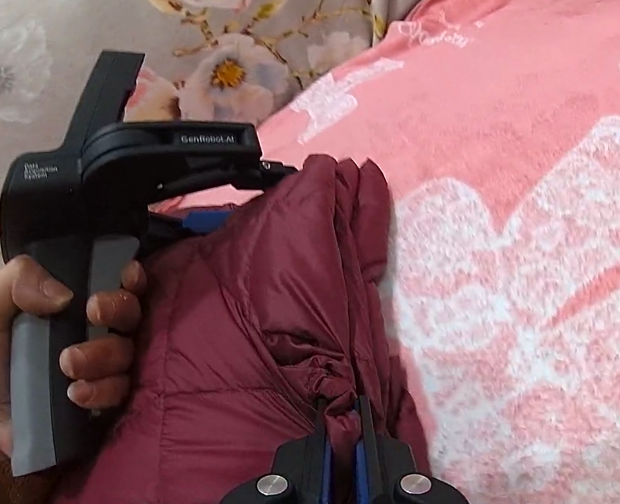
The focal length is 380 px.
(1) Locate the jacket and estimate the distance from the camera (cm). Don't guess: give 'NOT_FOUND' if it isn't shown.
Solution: [221, 348], 15 centimetres
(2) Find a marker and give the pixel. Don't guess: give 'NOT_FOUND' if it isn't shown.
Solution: NOT_FOUND
